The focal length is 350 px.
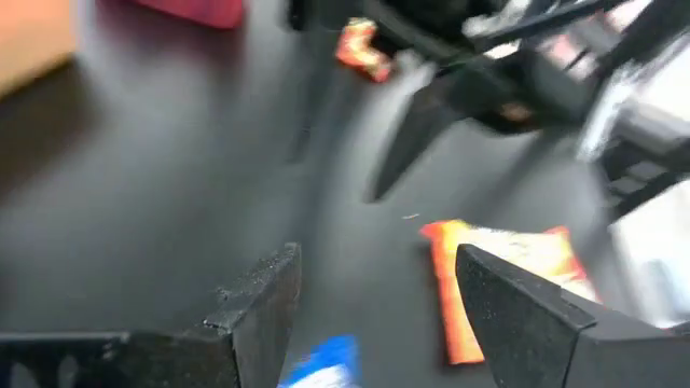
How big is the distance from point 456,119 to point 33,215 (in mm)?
270

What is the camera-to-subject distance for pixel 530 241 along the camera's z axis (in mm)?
297

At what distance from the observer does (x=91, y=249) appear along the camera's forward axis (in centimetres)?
22.5

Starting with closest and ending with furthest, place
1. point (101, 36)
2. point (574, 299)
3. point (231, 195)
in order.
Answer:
point (574, 299)
point (231, 195)
point (101, 36)

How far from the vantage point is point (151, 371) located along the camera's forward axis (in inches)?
1.48

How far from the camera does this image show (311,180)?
32.1 centimetres

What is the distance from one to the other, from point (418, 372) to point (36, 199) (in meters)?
0.287

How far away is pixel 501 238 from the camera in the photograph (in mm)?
288

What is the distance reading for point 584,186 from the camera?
0.456 meters

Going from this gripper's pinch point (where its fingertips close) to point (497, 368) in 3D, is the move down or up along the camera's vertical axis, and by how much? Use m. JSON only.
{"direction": "down", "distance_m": 0.022}

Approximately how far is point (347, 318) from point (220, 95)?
0.255 metres

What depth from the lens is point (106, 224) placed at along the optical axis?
239mm

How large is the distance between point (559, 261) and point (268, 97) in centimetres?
32.1

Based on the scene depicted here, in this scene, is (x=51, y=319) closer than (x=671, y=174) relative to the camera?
Yes

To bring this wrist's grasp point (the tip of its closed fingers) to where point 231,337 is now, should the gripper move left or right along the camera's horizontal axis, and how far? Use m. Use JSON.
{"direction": "left", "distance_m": 0.029}

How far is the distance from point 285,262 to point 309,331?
0.540 ft

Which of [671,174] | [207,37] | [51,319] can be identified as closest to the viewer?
[51,319]

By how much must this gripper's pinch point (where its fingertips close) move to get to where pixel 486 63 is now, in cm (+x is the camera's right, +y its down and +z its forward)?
(5.1, -7.9, 4.4)

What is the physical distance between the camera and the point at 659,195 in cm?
63.3

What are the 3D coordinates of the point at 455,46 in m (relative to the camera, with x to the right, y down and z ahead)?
(0.049, -0.069, 0.160)

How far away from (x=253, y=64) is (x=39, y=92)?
20.1 cm

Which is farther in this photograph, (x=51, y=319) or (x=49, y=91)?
(x=49, y=91)

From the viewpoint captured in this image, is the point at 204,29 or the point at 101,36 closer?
the point at 101,36

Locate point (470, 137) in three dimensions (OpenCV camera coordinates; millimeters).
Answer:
(156, -76, 444)

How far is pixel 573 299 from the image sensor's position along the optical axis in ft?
0.226

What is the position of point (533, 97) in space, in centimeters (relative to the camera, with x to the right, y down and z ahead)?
(8.1, -4.4, 15.2)

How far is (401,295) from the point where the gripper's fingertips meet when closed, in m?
0.176
